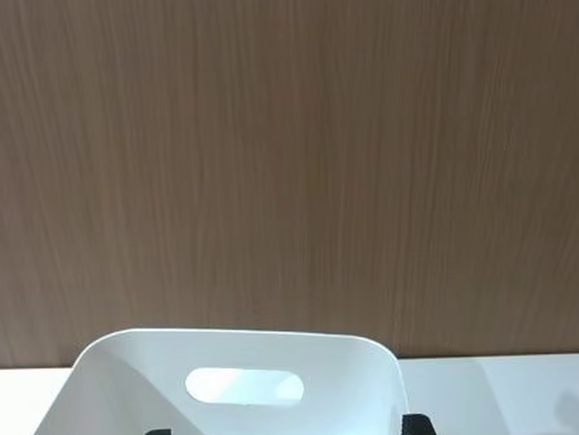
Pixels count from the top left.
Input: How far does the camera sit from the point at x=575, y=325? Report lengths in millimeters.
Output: 507
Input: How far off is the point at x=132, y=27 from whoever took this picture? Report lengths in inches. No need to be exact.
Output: 15
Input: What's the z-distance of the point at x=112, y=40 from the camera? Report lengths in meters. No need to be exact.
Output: 0.39
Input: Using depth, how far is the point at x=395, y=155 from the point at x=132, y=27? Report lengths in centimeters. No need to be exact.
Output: 21
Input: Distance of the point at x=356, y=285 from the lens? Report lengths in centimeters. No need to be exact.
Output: 48
